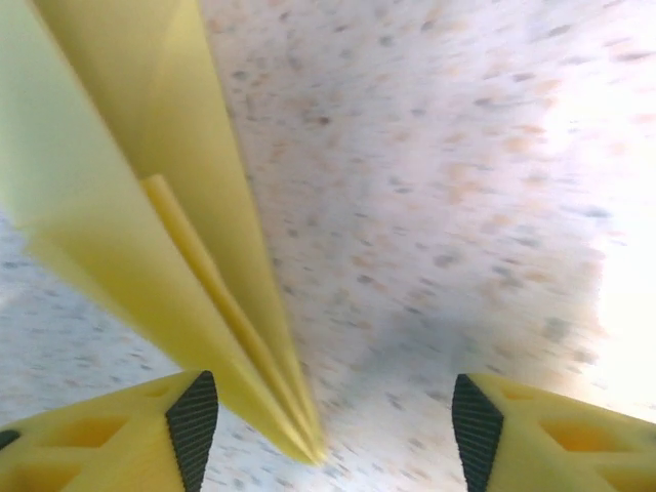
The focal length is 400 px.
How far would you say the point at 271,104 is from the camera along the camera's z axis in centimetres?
10.0

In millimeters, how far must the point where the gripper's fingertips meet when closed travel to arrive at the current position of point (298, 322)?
26

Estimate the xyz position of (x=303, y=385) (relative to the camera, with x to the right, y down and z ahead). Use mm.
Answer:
(-7, 42, 118)

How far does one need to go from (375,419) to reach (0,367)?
0.167 metres

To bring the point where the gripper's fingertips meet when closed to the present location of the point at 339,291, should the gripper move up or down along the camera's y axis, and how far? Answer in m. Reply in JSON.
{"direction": "up", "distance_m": 0.022}

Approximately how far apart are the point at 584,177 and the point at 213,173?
8.9 centimetres

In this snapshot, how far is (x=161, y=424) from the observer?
2.66 inches

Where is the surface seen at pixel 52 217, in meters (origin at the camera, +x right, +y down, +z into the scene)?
(-0.093, -0.009, 0.133)

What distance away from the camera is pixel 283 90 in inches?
3.87

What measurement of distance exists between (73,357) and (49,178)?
7.0 centimetres

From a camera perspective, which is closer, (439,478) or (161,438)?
(161,438)

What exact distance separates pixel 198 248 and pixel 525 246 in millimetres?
81

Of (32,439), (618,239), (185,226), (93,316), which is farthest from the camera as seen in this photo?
(93,316)

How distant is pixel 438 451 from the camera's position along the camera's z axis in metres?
0.109

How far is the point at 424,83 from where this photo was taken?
8.7 cm

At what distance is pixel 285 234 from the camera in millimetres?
108

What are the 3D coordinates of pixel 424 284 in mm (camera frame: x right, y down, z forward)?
(24, 10, 99)

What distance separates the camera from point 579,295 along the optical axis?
0.287 ft

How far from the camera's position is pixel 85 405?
72 millimetres

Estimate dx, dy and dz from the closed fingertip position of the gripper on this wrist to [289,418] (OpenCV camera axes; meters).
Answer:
(-0.012, 0.016, 0.022)

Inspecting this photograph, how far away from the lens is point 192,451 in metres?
0.081

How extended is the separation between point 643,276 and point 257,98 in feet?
0.316

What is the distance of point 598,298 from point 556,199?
0.95 inches

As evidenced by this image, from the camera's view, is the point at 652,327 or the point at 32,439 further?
the point at 652,327

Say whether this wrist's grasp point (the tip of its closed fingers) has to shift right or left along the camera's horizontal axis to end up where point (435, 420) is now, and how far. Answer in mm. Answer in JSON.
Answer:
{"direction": "right", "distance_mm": 28}

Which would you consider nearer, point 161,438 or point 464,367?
point 161,438

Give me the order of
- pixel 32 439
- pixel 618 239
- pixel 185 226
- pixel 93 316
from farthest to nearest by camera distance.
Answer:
pixel 93 316 → pixel 185 226 → pixel 618 239 → pixel 32 439
